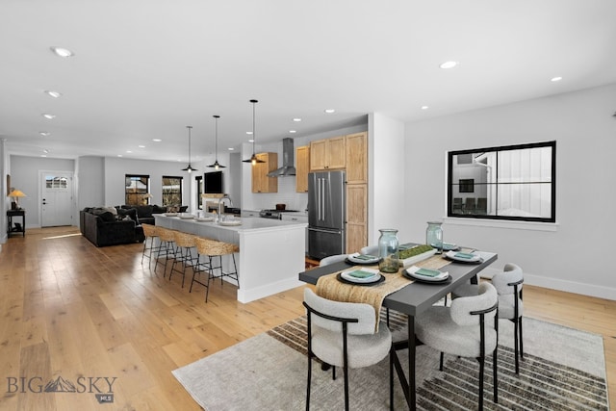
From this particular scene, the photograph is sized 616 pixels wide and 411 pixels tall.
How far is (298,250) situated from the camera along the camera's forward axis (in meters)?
4.46

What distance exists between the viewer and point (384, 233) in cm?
229

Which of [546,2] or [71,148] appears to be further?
[71,148]

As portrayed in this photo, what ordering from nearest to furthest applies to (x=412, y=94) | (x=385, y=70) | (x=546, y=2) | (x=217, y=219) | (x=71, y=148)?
(x=546, y=2), (x=385, y=70), (x=412, y=94), (x=217, y=219), (x=71, y=148)

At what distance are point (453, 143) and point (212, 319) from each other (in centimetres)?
445

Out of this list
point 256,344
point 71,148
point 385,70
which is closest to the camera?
point 256,344

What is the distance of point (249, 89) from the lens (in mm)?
3855

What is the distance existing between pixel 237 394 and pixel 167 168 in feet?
40.1

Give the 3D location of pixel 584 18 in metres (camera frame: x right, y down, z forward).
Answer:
(2.11, -1.42, 2.30)

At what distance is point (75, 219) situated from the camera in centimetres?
1186

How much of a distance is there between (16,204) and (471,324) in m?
13.4

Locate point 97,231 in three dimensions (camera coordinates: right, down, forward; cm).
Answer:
(-517, 64, 741)

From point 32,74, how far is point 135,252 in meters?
4.44

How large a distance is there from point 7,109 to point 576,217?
836cm

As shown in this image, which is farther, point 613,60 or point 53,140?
point 53,140

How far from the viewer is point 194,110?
476 cm

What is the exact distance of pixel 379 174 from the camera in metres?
5.02

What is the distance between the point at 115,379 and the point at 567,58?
4.87 m

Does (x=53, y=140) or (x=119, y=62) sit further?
(x=53, y=140)

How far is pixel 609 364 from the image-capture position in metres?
2.43

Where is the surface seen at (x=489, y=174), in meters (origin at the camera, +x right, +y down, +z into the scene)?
(2.91, -0.49, 4.84)

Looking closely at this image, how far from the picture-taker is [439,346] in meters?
1.93

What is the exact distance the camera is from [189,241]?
4.28 m
